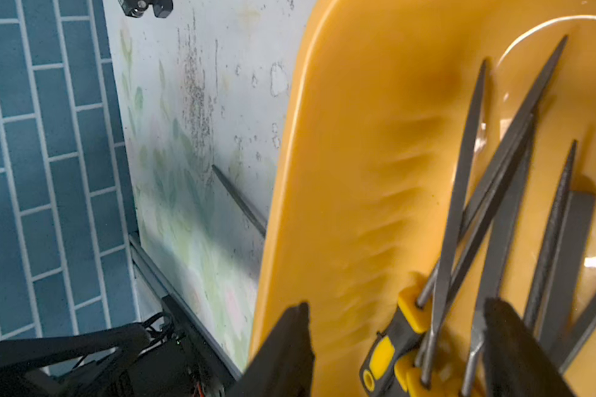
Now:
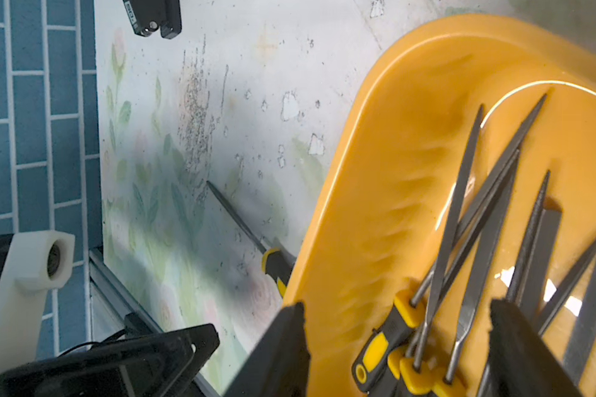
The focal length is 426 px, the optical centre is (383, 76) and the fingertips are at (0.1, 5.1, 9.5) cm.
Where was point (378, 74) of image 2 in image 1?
[321, 15]
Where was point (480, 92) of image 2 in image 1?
[481, 42]
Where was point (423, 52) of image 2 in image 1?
out of view
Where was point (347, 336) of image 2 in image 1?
[352, 337]
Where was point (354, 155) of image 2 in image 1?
[308, 131]
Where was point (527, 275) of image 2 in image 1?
[553, 275]
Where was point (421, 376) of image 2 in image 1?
[431, 393]
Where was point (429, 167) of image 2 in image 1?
[425, 142]
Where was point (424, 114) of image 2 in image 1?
[406, 74]
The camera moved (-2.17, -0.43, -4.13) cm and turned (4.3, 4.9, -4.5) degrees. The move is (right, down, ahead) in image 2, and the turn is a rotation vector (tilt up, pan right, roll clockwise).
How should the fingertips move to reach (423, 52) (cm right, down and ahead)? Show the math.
Match in image 1: out of view, so can't triangulate
Depth ≈ 13.0 cm
Right of the camera = (x - centre x) * depth / focal length = (423 - 383) * 13.0 / 426 = 1.2 cm
Down from the camera = (y - centre y) * depth / focal length = (52 - 76) * 13.0 / 426 = -0.7 cm
Offset = (right, down, depth) - fingertips = (1.2, -0.7, 13.0) - (0.1, 5.1, 9.5) = (1.1, -5.8, 3.5) cm
Between the fingers? no
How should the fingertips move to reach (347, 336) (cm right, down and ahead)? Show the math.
Match in image 1: (352, 337)
Lens distortion: small
Without the rotation = (352, 337) rotated by (-4.3, -4.9, 4.5) degrees = (289, 382)
Parallax in x = 289 - 347 = -58 px
Pixels from centre = 289 - 383 = -94 px
Depth = (focal length * move right - pixels from centre * move ahead) / parallax = (426 * (-2.17) - (-94) * (-4.13)) / (-58) = (-924.42 - 388.22) / (-58) = -1312.64 / (-58) = 22.6 cm
Right of the camera ≈ -1.9 cm
Down from the camera ≈ 12.8 cm
Offset = (right, down, depth) - fingertips = (-1.9, 12.8, 22.6) - (0.1, 5.1, 9.5) = (-2.0, 7.7, 13.1) cm
Between the fingers? no
